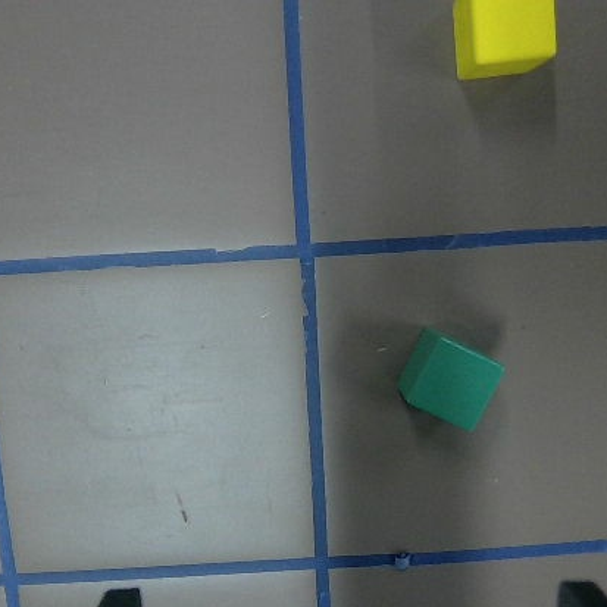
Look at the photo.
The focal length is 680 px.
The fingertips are 13.3 in off the table.
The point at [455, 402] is 2.0 in above the table.
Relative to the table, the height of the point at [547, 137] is 0.0 in.
